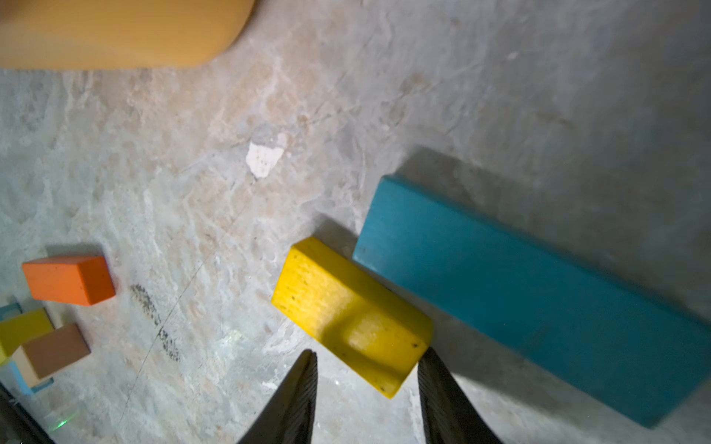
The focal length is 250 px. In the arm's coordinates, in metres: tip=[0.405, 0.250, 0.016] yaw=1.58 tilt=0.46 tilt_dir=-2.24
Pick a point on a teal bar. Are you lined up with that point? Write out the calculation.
Teal bar: pixel (539, 300)
Where the gripper would land: (361, 362)
Error right in the picture ≈ 0.053 m
Error up in the picture ≈ 0.035 m
Picture right, in the arm's axes = (cos(yaw), sin(yaw)) = (cos(1.58), sin(1.58)) = (-0.009, 1.000)
Picture up, in the arm's axes = (-sin(yaw), cos(yaw)) = (-1.000, -0.009)
Move = error right · picture right + error up · picture up = 0.053 · (-0.009, 1.000) + 0.035 · (-1.000, -0.009) = (-0.035, 0.053) m
Target = tip + move = (0.405, 0.250) + (-0.035, 0.053) = (0.370, 0.303) m
Length of the move = √((-0.035)² + 0.053²) = 0.064 m
Lined up (within 0.02 m)? 0.064 ≥ 0.02, so no
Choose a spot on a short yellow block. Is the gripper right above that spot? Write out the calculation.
Short yellow block: pixel (345, 315)
Where the gripper would land: (361, 362)
Error right in the picture ≈ -0.005 m
Error up in the picture ≈ 0.019 m
Picture right, in the arm's axes = (cos(yaw), sin(yaw)) = (cos(1.58), sin(1.58)) = (-0.009, 1.000)
Picture up, in the arm's axes = (-sin(yaw), cos(yaw)) = (-1.000, -0.009)
Move = error right · picture right + error up · picture up = -0.005 · (-0.009, 1.000) + 0.019 · (-1.000, -0.009) = (-0.019, -0.005) m
Target = tip + move = (0.405, 0.250) + (-0.019, -0.005) = (0.386, 0.245) m
Length of the move = √((-0.019)² + (-0.005)²) = 0.01965 m
Lined up (within 0.02 m)? 0.01965 < 0.02, so yes
